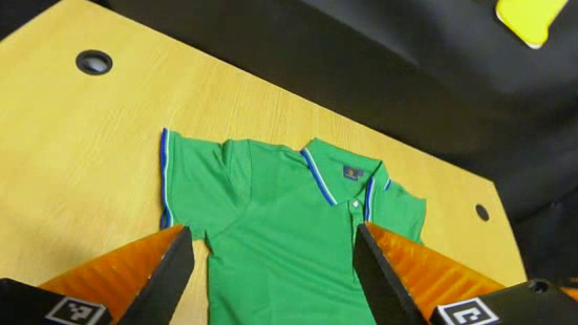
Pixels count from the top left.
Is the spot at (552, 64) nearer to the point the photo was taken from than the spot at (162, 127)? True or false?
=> False
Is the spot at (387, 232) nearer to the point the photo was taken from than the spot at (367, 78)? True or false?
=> True
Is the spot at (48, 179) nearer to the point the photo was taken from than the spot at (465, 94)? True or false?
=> True
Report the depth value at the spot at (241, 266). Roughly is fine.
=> Approx. 35 centimetres
